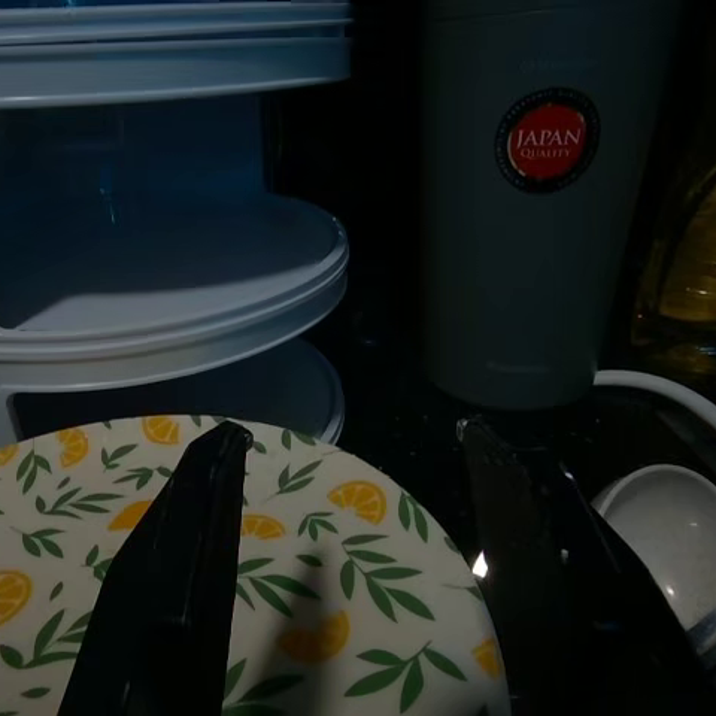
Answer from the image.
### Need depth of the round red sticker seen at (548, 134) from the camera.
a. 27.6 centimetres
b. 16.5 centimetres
a

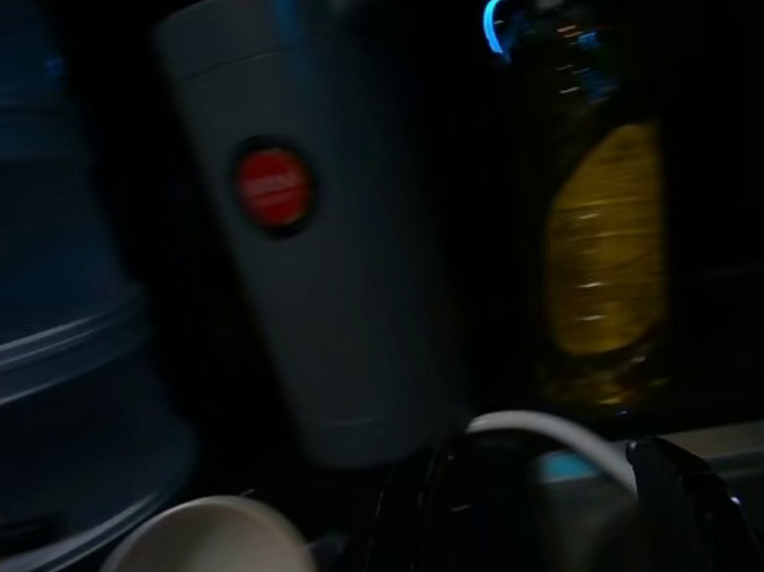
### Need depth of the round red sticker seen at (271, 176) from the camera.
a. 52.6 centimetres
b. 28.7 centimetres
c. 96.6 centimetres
b

